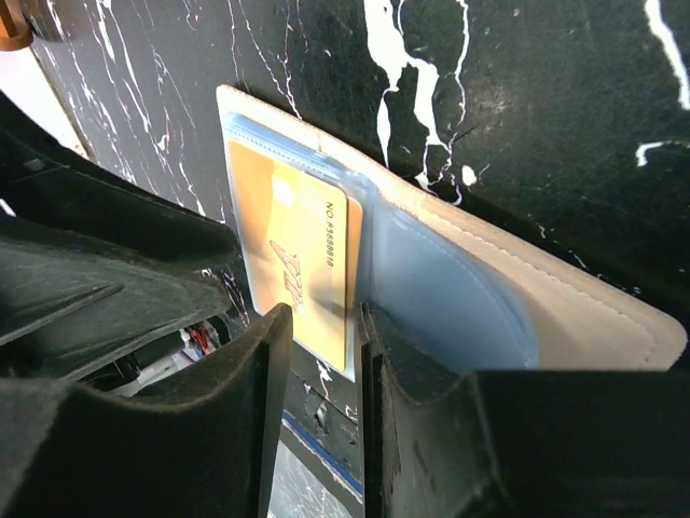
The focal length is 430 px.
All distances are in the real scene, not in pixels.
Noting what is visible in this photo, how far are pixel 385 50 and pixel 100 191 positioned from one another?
12.1cm

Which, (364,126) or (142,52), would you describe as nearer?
(364,126)

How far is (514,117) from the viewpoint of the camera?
82 mm

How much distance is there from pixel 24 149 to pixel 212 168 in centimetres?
7.7

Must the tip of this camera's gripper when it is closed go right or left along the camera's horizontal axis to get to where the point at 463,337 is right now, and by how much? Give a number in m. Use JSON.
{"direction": "right", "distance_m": 0.038}

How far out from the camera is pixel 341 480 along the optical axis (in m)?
0.276

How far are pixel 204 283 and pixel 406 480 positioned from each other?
0.105 metres

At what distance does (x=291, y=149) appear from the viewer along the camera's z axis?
132mm

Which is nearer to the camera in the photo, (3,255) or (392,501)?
(392,501)

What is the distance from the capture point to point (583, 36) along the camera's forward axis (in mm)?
67

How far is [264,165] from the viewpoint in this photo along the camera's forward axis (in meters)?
0.140

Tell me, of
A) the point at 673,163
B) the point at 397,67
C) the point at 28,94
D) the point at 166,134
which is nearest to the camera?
the point at 673,163

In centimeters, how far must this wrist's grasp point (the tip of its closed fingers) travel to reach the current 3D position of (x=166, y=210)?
7.5

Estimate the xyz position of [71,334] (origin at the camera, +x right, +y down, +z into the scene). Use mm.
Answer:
(-95, 25, 146)

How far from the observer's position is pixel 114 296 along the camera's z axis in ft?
0.465

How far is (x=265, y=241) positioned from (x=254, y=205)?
15 millimetres

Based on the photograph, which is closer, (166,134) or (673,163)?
(673,163)

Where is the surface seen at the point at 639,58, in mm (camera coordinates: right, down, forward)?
(44, -31, 63)

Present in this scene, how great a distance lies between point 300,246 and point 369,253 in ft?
0.105

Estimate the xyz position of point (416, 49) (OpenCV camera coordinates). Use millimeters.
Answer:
(15, -46, 91)

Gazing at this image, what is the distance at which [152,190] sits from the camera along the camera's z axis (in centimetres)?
31.3

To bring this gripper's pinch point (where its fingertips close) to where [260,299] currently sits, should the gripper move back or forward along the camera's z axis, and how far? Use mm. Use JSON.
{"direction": "forward", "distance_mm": 46}

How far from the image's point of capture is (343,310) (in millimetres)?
149

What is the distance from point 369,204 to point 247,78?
0.071 m

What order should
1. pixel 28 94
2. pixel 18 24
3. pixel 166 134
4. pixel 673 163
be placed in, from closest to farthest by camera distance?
pixel 673 163
pixel 166 134
pixel 18 24
pixel 28 94

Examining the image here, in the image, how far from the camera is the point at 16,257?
0.417 ft

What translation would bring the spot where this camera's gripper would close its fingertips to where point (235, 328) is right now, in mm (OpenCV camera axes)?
(-76, 33, 176)
